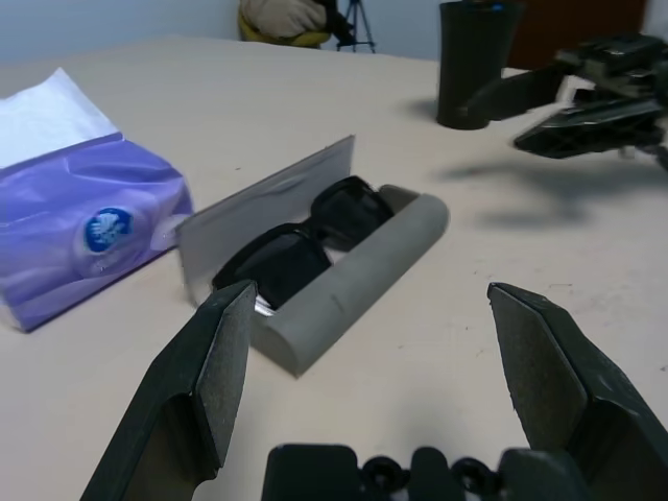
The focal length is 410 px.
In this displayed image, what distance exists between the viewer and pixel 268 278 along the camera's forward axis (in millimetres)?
223

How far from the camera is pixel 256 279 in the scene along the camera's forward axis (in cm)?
22.1

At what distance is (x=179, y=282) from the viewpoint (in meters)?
0.25

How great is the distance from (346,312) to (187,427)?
13.7 centimetres

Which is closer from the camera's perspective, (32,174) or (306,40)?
(32,174)

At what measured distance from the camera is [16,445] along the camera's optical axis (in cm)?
16.5

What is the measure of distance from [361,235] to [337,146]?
2.54 inches

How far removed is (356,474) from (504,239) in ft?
0.81

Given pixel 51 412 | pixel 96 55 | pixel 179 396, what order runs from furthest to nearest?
pixel 96 55
pixel 51 412
pixel 179 396

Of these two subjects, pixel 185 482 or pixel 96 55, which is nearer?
pixel 185 482

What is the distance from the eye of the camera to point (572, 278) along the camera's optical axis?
23.7 cm

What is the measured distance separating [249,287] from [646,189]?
34.6 centimetres

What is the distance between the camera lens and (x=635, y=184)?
12.94 inches

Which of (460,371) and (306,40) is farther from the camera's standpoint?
(306,40)

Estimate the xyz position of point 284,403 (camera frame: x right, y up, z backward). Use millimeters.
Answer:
(-21, -66, -177)

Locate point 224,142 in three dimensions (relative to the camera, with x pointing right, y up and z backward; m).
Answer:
(-0.115, 0.114, -0.435)

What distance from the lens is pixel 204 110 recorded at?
529mm

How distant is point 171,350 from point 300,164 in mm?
187

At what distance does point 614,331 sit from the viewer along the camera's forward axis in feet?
0.67

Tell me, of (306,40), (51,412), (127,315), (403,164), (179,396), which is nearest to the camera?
(179,396)

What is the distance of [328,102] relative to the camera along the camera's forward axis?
1.767ft

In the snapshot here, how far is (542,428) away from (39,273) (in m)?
0.23

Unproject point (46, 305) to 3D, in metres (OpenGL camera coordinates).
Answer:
(-0.152, -0.029, -0.215)
